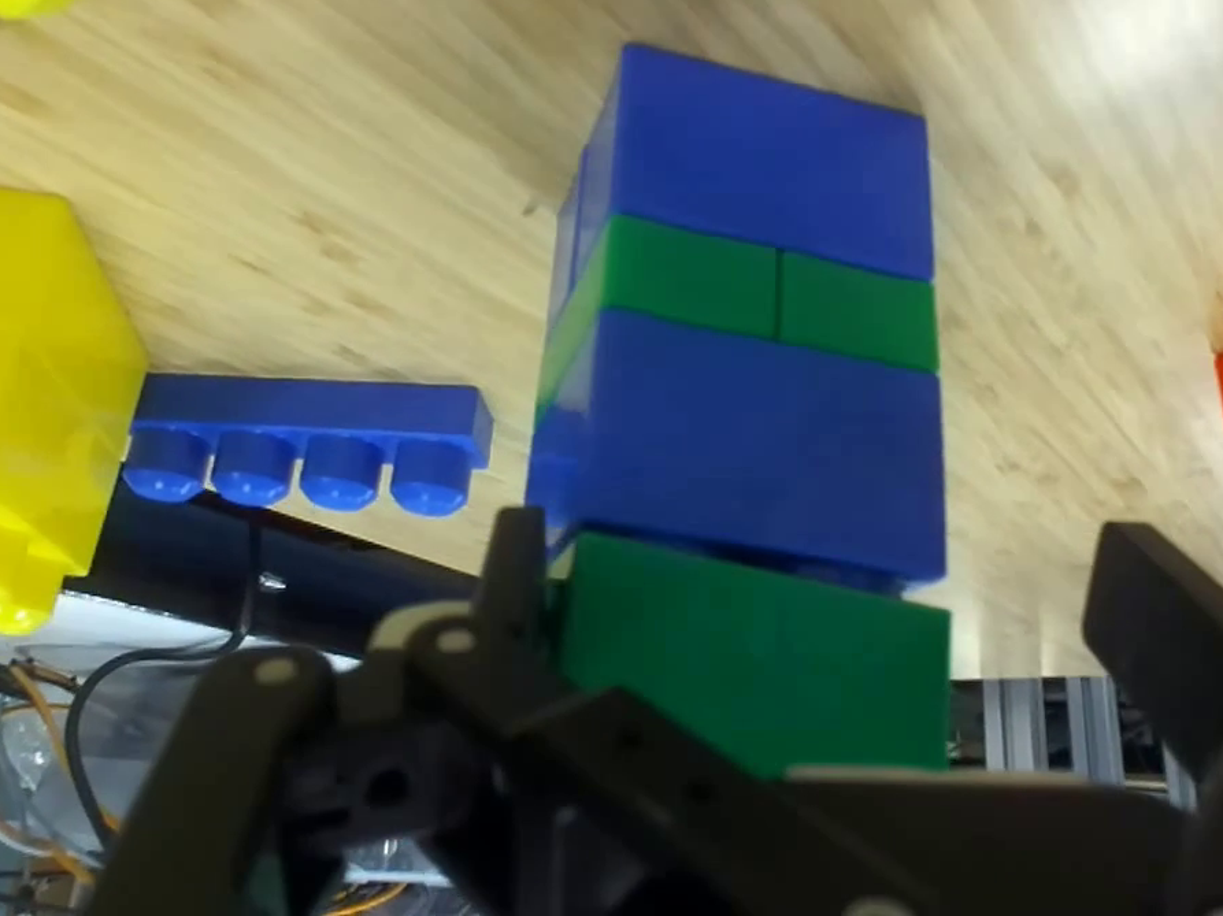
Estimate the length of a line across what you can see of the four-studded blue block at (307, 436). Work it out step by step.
Actual size: about 3.9 cm
Edges: (305, 496), (310, 380)
Size in the image = sqrt((310 - 305)^2 + (496 - 380)^2) = 116 px
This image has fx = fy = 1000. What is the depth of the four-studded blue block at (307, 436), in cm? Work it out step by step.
Distance from the camera = focal length * actual size / size in the image = 1000 * 3.9 / 116 = 33.6 cm
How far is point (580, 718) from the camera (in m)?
0.094
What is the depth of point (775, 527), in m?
0.157
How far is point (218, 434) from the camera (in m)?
0.342
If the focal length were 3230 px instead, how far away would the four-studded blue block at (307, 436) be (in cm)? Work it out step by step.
Distance from the camera = focal length * actual size / size in the image = 3230 * 3.9 / 116 = 108.6 cm
